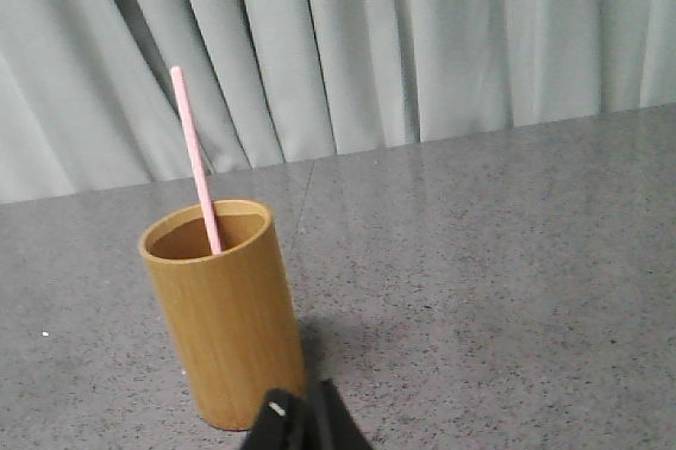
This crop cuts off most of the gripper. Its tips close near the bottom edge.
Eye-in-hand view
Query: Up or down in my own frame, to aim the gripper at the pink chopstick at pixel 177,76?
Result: up
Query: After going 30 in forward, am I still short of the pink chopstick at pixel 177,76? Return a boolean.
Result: False
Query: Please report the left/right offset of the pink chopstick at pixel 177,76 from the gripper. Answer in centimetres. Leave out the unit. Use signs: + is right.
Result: -7.6
